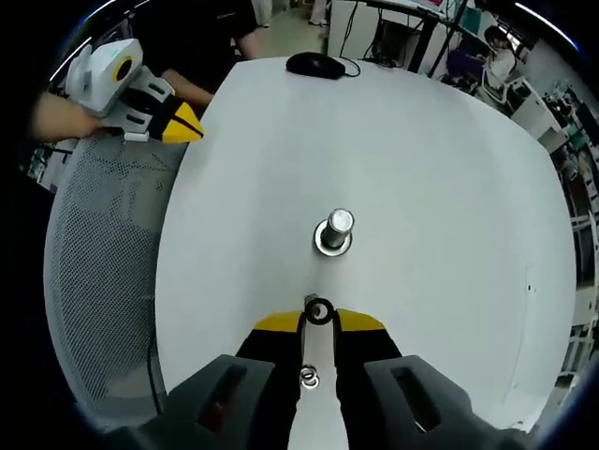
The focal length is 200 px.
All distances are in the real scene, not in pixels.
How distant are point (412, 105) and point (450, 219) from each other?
21.5 centimetres

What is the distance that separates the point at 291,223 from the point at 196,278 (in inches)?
4.84

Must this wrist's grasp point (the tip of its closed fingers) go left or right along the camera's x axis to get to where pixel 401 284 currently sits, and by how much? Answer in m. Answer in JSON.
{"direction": "right", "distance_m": 0.084}

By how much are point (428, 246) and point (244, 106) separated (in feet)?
1.074

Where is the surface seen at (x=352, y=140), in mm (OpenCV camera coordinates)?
(56, -109, 239)

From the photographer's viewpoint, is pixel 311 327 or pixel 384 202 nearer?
pixel 311 327

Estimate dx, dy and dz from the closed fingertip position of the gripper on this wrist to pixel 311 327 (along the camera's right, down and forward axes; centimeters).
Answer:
(-1.0, 4.4, 4.4)

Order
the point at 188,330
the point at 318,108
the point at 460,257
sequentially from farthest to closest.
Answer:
1. the point at 318,108
2. the point at 460,257
3. the point at 188,330

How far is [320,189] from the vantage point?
0.216m

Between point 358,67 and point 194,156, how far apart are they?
355mm

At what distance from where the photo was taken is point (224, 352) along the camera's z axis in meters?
0.160

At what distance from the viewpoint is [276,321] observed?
94 millimetres

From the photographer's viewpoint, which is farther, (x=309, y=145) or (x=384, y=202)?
(x=309, y=145)

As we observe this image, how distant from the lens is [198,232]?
200 millimetres

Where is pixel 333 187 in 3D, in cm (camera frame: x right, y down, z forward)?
(2.6, -4.1, 21.7)

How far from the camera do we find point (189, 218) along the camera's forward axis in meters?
0.205

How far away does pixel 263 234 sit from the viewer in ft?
0.656

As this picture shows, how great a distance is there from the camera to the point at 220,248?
0.195 m

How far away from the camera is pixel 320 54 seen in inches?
10.57

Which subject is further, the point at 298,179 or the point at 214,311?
the point at 298,179

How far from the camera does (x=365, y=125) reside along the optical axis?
0.816 feet

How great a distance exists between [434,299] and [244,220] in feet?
0.748

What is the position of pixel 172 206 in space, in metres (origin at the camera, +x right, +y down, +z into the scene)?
(-0.177, -0.022, 0.210)

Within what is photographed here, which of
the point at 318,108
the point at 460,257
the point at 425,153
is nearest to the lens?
the point at 460,257

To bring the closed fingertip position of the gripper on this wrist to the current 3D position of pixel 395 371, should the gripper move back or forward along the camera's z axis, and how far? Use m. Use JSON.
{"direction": "back", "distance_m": 0.079}

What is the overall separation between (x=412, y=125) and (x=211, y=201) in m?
0.309

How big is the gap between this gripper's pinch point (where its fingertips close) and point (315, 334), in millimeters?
66
